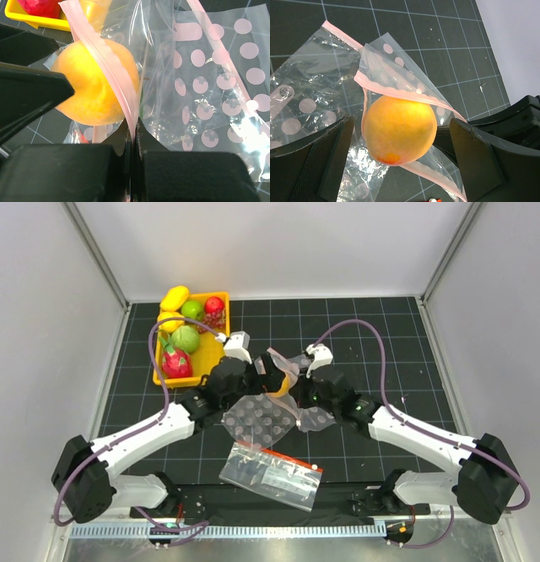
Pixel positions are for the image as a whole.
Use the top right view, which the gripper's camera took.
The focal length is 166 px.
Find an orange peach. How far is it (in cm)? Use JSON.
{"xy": [399, 128], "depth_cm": 15.0}
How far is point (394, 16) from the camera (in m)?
0.418
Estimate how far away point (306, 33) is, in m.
0.306
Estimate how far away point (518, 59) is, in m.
0.601
